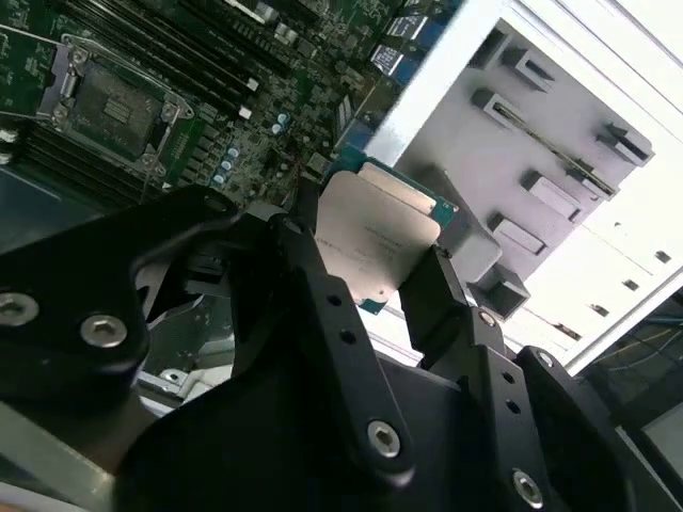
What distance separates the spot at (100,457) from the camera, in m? approx. 0.054 metres
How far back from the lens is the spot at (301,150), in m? approx. 0.345 metres
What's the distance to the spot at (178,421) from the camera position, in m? approx. 0.060 metres
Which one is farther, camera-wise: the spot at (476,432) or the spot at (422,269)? the spot at (422,269)
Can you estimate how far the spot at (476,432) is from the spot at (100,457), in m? approx. 0.062 metres
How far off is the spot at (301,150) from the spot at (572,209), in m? approx. 0.247 metres
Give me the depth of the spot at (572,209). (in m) approx. 0.378 metres
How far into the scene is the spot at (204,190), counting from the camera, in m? approx. 0.107 metres
